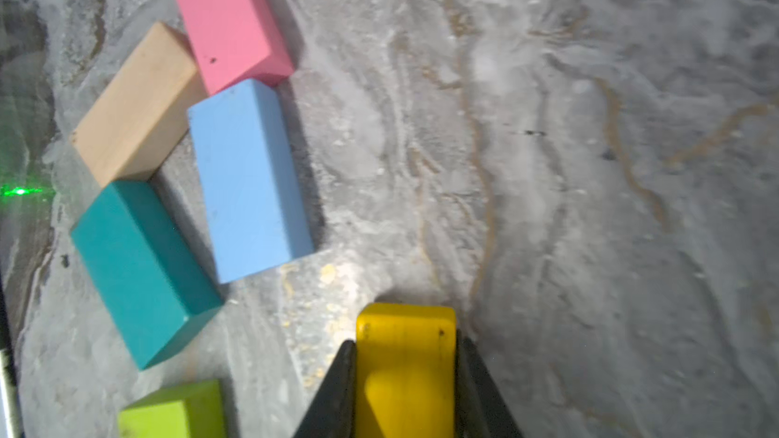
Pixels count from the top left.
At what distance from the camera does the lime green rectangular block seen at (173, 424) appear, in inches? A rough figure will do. 4 inches
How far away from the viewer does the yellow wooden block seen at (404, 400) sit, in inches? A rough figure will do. 3 inches
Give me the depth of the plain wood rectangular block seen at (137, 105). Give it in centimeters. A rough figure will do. 12 centimeters
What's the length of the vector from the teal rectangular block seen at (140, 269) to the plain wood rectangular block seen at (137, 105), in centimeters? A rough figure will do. 6 centimeters
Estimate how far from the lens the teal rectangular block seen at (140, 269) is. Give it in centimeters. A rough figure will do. 11 centimeters
